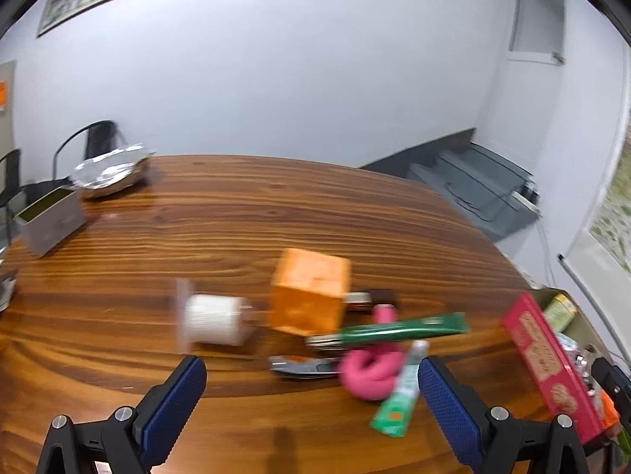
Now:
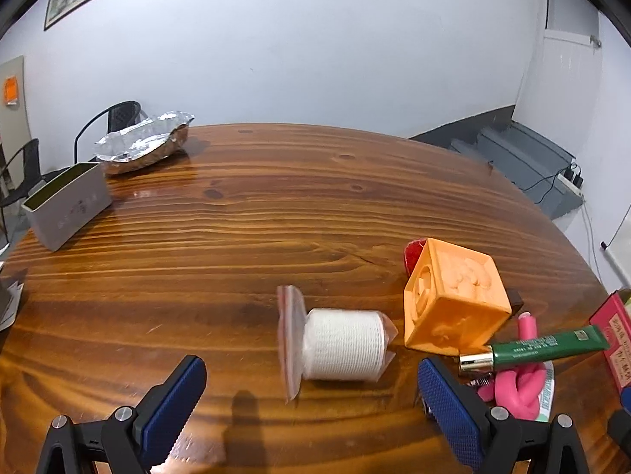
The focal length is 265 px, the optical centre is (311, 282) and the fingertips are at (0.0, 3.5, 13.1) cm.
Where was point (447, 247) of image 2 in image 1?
[304, 254]
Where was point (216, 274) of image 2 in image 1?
[151, 277]
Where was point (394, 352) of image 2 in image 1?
[254, 328]
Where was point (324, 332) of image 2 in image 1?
[198, 309]
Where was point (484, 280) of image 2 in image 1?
[328, 276]
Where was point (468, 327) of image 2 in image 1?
[315, 313]
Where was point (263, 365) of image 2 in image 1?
[170, 334]
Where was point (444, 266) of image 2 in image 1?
[294, 266]
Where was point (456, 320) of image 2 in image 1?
[301, 306]
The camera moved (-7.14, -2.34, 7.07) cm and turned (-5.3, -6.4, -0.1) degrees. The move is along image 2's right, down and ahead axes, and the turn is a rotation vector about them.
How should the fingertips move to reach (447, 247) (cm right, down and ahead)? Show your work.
Same point in image 1: (304, 254)
Lens distortion: too large to triangulate
Depth by eye ≈ 15.7 cm
Right of the camera ≈ 8.9 cm
Down from the camera ≈ -2.2 cm
Offset = (right, down, depth) - fingertips = (8.9, -2.2, 15.7) - (0.0, 3.5, 13.1) = (8.9, -5.7, 2.6) cm
Between the fingers? no
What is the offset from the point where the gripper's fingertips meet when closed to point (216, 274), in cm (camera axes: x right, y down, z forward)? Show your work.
Same point in image 1: (151, 277)
Lens distortion: too large to triangulate
Depth by eye ≈ 19.4 cm
Right of the camera ≈ -7.3 cm
Down from the camera ≈ -0.6 cm
Offset = (right, down, depth) - fingertips = (-7.3, -0.6, 19.4) - (0.0, 3.5, 13.1) = (-7.3, -4.1, 6.3) cm
Between the fingers? no
